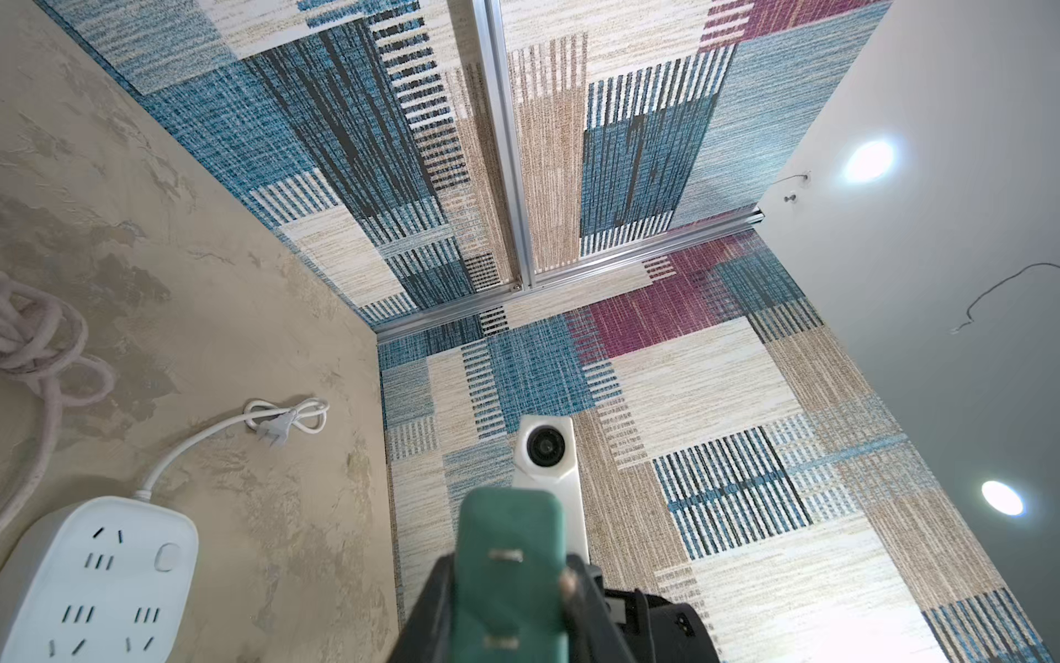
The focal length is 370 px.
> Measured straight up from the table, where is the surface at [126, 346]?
It's 0.0 centimeters up.
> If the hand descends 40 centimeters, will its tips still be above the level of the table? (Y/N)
N
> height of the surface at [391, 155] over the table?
It's 20.5 centimeters up.
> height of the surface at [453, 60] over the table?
It's 32.7 centimeters up.
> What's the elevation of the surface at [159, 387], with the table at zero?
Its height is 0.0 centimeters.
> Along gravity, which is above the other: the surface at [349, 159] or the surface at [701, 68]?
The surface at [701, 68] is higher.
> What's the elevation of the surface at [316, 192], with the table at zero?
It's 7.9 centimeters up.
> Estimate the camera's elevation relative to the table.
The camera is at 31.4 centimeters.
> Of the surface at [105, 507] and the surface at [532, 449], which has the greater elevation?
It's the surface at [532, 449].
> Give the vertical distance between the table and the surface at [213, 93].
It's 5.4 centimeters up.
